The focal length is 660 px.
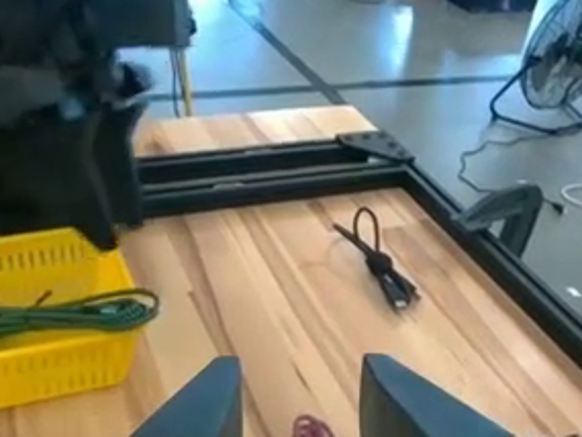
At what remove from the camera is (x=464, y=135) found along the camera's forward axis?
9.479 ft

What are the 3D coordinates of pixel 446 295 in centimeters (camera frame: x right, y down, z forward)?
(12.4, 6.3, 54.1)

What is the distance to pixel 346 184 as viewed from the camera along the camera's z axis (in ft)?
2.131

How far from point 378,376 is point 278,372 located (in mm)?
359

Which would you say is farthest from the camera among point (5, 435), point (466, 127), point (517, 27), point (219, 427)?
point (517, 27)

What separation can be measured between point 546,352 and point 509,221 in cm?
16.4

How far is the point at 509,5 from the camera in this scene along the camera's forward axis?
4.517 meters

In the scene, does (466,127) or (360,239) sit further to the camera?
(466,127)

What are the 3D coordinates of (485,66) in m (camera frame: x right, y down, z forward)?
(1.012, -0.792, 3.628)

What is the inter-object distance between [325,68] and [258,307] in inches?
117.22

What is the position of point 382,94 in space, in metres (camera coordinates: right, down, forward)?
(0.420, -0.567, 3.170)

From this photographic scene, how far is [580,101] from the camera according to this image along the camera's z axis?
131.77 inches

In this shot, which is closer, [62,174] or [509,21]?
[62,174]

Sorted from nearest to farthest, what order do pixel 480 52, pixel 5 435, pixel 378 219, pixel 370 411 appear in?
pixel 370 411
pixel 5 435
pixel 378 219
pixel 480 52

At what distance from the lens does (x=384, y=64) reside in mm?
3502

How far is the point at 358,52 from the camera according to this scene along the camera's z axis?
141.72 inches

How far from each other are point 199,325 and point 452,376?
18.2 cm

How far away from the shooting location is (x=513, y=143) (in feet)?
9.469

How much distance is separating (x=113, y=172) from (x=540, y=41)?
9.475 feet

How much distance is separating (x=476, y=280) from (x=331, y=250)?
123 mm

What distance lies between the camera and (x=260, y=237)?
0.572 meters

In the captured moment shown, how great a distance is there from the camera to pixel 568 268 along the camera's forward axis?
2.159m

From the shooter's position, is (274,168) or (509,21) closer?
(274,168)
